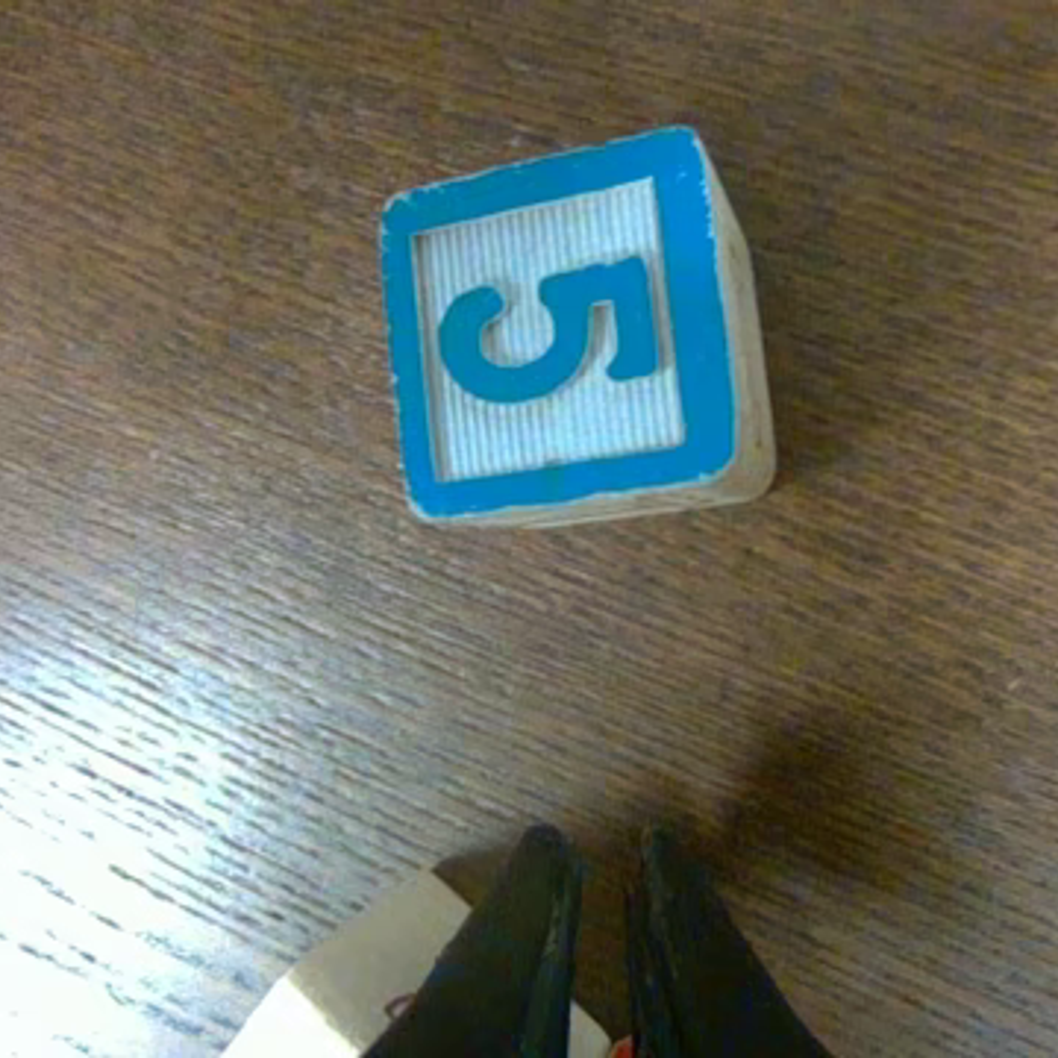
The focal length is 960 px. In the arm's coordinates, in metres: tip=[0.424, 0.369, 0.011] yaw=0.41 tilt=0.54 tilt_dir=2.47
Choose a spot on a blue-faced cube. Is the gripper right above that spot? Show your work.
Blue-faced cube: pixel (568, 283)
Spot straight below the gripper: (636, 830)
Offset right in the image ≈ 0.002 m
Offset up in the image ≈ 0.055 m
Image right, in the arm's axes = (cos(yaw), sin(yaw)) = (cos(0.41), sin(0.41)) = (0.917, 0.399)
Image up, in the arm's axes = (-sin(yaw), cos(yaw)) = (-0.399, 0.917)
Move = offset right × image right + offset up × image up = 0.002 × (0.917, 0.399) + 0.055 × (-0.399, 0.917) = (-0.020, 0.051) m
Target = tip + move = (0.424, 0.369) + (-0.020, 0.051) = (0.404, 0.420) m
Distance to move = √((-0.020)² + 0.051²) = 0.055 m
Lined up (within 0.02 m)? 0.055 ≥ 0.02, so no
